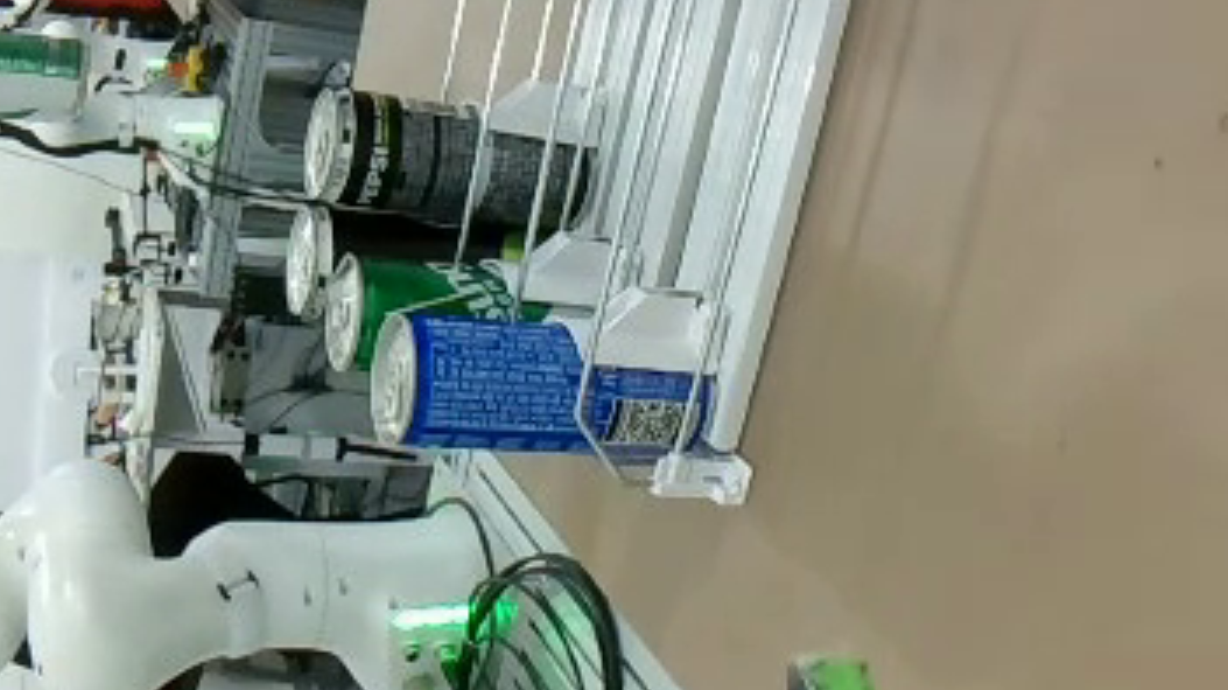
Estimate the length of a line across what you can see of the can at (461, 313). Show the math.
Real span ≈ 9.9 cm
Edges: (327, 313), (547, 313)
Span in the image = 547 − 327 = 220 px
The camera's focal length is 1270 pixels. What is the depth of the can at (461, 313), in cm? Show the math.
Depth = focal length × real span / span in the image = 1270 × 9.9 / 220 = 57.1 cm
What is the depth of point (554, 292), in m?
0.586
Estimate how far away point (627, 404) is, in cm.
50.5
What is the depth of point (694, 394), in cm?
51.8
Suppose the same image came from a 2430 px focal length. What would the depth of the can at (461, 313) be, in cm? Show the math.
Depth = focal length × real span / span in the image = 2430 × 9.9 / 220 = 109.3 cm
